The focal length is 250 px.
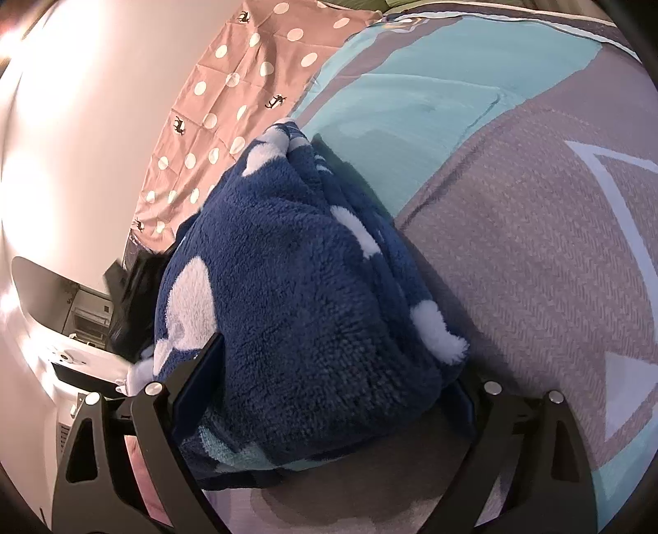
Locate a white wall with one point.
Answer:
(82, 144)

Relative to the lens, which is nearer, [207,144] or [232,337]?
[232,337]

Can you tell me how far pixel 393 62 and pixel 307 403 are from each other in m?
0.371

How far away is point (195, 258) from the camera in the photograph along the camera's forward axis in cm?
11.6

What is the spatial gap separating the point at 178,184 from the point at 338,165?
1094 mm

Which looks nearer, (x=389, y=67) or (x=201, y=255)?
(x=201, y=255)

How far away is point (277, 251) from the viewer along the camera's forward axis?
0.320 feet

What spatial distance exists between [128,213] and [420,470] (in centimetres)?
165.9

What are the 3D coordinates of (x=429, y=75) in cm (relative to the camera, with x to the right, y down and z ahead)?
(10.1, -18.6, 17.7)

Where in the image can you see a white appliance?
[70,362]

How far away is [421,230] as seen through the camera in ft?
0.408

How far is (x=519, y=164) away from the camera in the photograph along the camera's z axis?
0.303 ft

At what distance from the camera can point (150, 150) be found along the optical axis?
97.8 centimetres

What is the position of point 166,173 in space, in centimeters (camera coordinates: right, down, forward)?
(-77.6, -45.7, 99.1)

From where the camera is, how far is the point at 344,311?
0.079m

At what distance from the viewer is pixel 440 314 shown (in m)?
0.097

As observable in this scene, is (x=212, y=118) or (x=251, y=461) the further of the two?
(x=212, y=118)

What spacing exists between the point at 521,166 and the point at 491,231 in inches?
1.65

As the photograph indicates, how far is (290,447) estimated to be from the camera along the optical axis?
0.075 meters
